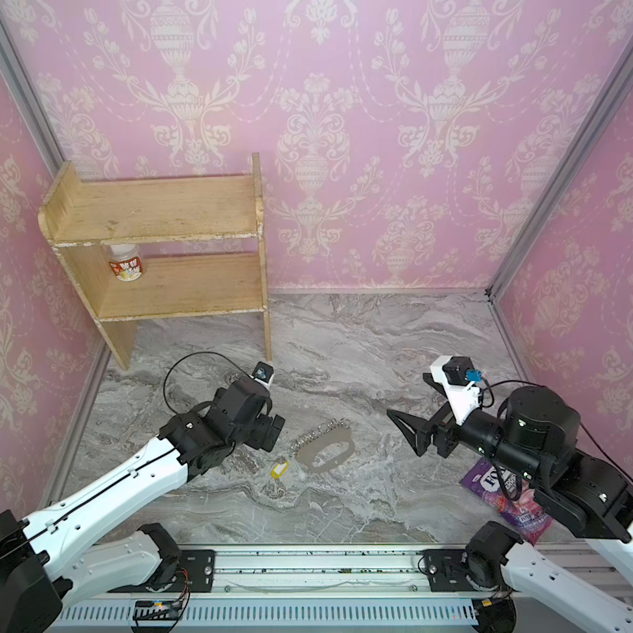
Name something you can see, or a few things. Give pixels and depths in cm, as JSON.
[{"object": "yellow key tag", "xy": [278, 470], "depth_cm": 87.2}]
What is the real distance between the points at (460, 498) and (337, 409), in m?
0.32
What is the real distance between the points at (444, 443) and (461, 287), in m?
0.86
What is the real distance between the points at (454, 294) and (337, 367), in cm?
48.2
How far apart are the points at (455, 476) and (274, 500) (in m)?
0.40
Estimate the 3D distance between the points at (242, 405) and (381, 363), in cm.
58.7
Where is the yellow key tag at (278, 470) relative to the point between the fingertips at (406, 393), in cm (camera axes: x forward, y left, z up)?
23.2, 21.5, -21.0
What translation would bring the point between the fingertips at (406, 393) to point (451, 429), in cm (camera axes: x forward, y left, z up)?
-9.6, -3.2, -3.5
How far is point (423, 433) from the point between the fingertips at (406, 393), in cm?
10.9
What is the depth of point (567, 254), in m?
0.96
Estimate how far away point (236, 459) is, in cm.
89.3
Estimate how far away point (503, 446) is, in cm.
50.9
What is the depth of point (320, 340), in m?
1.12
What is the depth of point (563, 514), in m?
0.44
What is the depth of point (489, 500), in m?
0.81
